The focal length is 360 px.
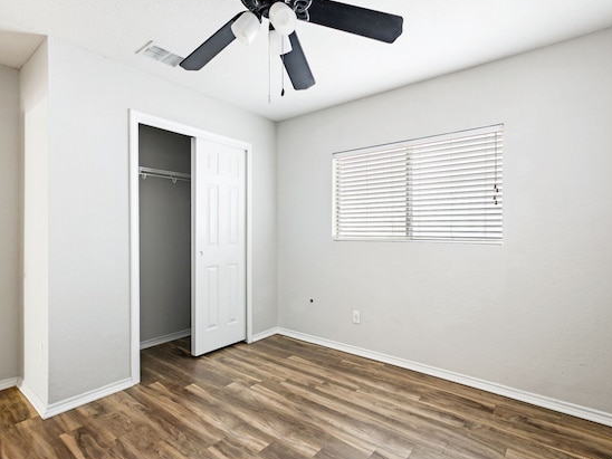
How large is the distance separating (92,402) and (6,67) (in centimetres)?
263

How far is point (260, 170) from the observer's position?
401 centimetres

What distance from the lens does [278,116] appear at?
4005 millimetres

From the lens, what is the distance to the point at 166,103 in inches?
121

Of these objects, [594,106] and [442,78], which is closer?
[594,106]

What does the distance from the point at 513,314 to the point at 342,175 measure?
1.97 metres

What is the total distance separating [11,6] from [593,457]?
4126 mm

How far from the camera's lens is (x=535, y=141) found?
8.32 ft

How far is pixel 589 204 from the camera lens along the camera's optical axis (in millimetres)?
2342

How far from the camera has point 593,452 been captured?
78.1 inches

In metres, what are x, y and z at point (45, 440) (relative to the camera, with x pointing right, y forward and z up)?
(-1.53, 2.07, -1.24)

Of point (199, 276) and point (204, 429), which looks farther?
point (199, 276)

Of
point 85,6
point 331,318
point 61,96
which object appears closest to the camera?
point 85,6

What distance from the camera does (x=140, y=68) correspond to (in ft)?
9.36

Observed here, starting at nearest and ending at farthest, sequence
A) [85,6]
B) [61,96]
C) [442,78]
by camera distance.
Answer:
1. [85,6]
2. [61,96]
3. [442,78]

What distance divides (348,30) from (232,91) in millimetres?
1946

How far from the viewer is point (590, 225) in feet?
7.67

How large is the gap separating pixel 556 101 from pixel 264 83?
7.26 feet

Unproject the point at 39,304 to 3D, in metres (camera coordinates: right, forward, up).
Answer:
(-1.87, 2.48, -0.53)

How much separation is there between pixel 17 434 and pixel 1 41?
101 inches

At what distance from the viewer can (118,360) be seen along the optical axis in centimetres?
272

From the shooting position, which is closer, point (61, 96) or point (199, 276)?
point (61, 96)

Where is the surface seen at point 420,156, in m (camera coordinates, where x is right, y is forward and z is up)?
(1.01, 3.15, 0.64)
